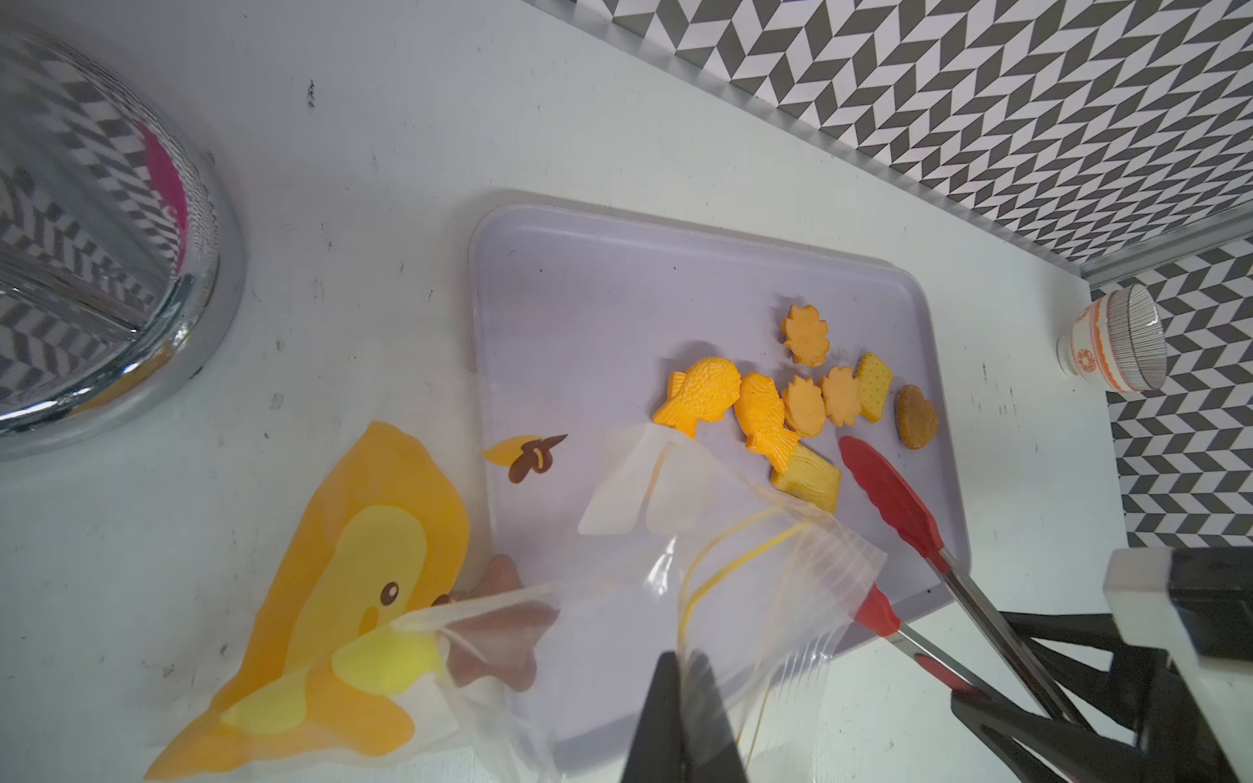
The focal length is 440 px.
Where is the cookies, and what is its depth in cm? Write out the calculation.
Location: (765, 406)
Edge pixels: (742, 380), (787, 466)
Apparent size = sqrt((787 - 742)^2 + (466 - 380)^2) = 97 px
Physical size ≈ 6.3 cm
Depth = focal length * physical size / apparent size = 440 * 6.3 / 97 = 28.6 cm
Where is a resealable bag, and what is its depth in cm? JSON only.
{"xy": [609, 610], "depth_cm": 23.1}
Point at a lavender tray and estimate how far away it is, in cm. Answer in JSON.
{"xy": [576, 304], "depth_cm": 25.5}
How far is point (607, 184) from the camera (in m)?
0.28
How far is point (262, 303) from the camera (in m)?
0.19
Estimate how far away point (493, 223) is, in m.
0.23
